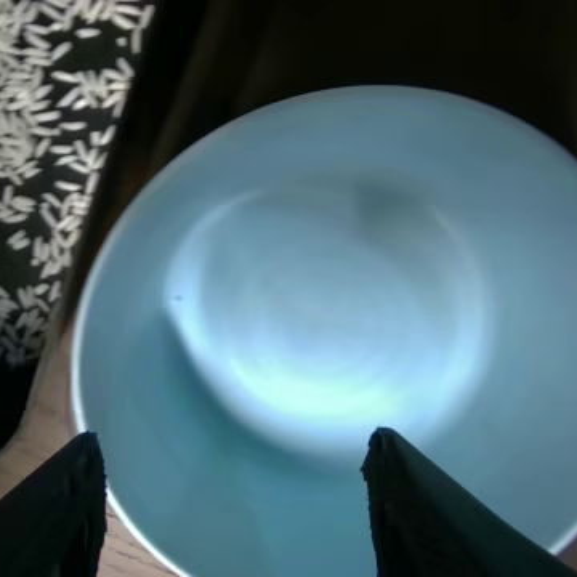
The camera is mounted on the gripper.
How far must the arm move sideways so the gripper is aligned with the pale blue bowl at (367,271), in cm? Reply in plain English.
To be in line with the pale blue bowl at (367,271), the fingertips should slide 4.0 centimetres right.

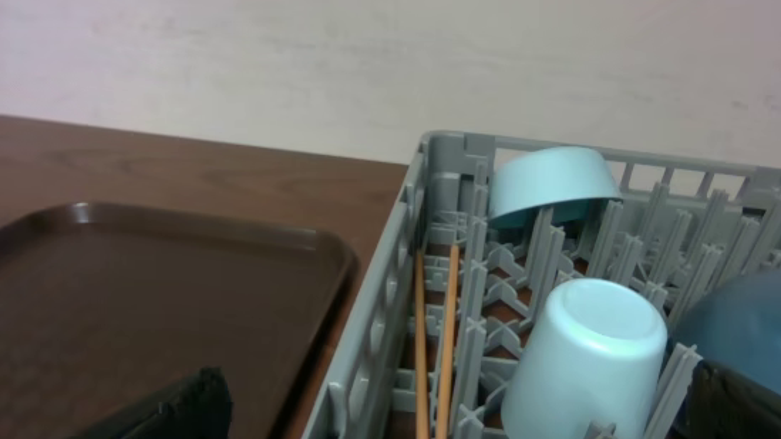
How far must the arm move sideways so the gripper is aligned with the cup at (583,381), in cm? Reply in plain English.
To be in line with the cup at (583,381), the fingertips should slide 6.0 centimetres right.

